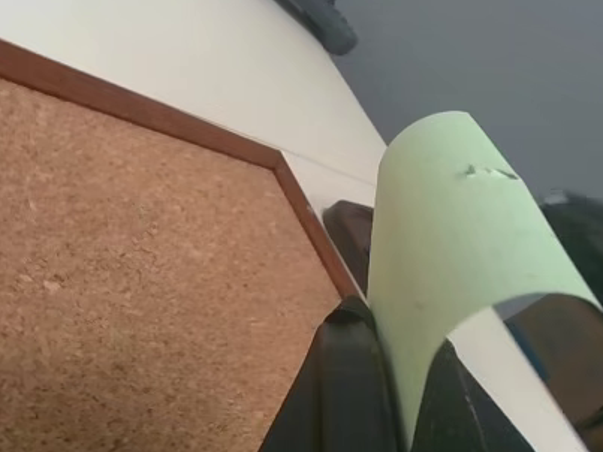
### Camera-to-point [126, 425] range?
Around 14.4 centimeters.

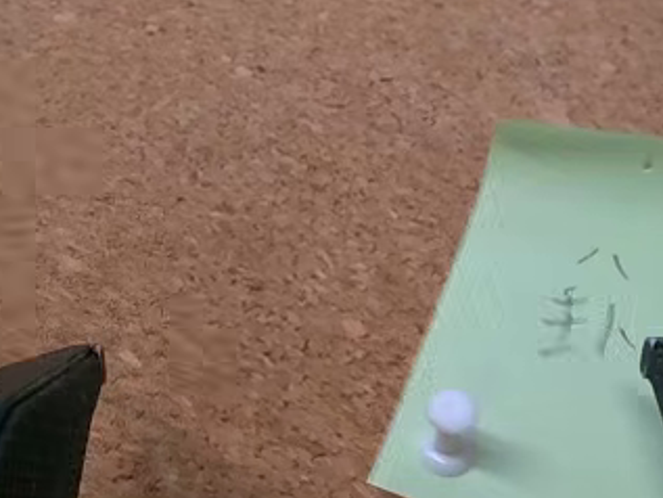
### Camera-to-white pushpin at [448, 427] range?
Around 10.5 centimeters.

